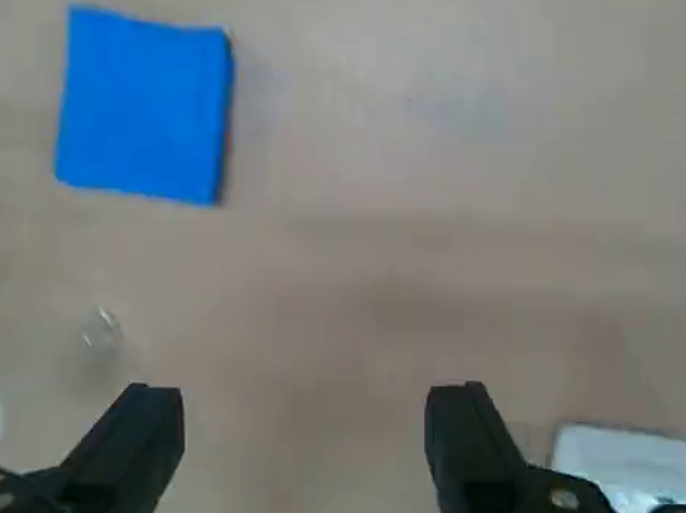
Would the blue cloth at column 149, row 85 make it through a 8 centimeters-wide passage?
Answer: No.
